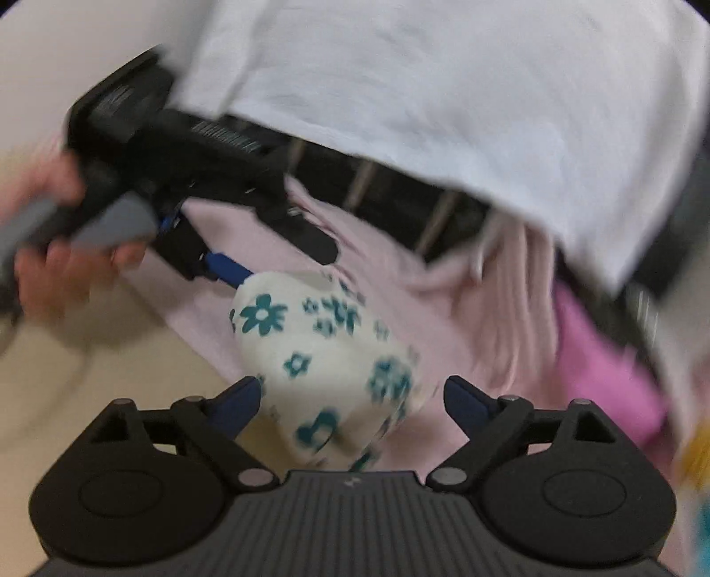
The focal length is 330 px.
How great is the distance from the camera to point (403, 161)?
14.85 inches

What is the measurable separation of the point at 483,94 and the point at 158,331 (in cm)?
41.0

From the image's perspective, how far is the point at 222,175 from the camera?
16.0 centimetres

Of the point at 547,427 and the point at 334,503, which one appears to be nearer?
the point at 334,503

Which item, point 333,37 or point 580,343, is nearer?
point 580,343

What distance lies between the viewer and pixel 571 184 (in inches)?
11.52

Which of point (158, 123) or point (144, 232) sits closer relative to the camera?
point (158, 123)

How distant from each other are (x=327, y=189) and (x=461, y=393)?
0.478 metres

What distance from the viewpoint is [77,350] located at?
0.512 feet

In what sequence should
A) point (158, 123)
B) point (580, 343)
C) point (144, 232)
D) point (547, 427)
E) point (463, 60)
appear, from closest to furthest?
point (547, 427)
point (158, 123)
point (144, 232)
point (580, 343)
point (463, 60)

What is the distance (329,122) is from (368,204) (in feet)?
0.486

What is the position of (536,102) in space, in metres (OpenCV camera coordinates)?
(0.208, -0.227, 0.288)

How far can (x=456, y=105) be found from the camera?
1.101 ft

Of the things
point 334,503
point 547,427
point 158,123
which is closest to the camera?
point 334,503

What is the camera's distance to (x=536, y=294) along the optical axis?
0.312 m

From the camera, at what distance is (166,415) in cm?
7.7

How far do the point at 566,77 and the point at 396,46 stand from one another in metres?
0.229

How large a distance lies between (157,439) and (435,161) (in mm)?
374

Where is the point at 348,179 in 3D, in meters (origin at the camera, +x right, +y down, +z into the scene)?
(-0.009, -0.199, 0.519)

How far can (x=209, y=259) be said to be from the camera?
0.754 feet

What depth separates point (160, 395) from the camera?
16.9 centimetres

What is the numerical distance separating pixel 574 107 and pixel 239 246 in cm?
40.5

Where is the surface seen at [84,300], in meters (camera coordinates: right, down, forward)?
(-0.188, -0.001, 0.176)
